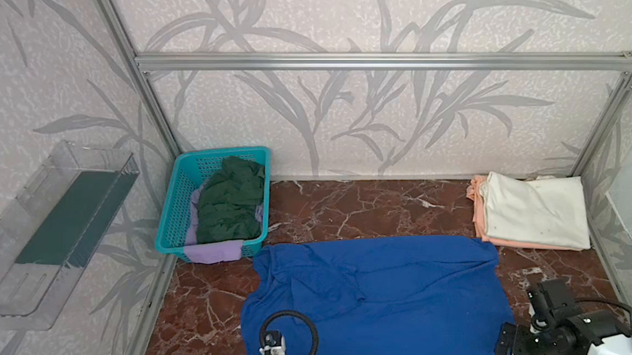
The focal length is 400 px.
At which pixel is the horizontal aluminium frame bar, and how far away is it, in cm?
(595, 61), 96.6 cm
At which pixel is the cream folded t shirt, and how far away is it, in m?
(546, 212), 1.098 m
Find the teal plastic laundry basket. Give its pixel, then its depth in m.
(189, 169), 1.177 m
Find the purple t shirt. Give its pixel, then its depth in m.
(208, 253), 0.945 m
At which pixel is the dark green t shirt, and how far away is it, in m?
(229, 201), 1.087 m
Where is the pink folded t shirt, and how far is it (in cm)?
(477, 186), 116.7 cm
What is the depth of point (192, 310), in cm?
96.1
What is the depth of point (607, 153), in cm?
114.3
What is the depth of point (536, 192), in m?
1.15
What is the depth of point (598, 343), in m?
0.56
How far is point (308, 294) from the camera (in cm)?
97.0
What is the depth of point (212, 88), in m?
1.04
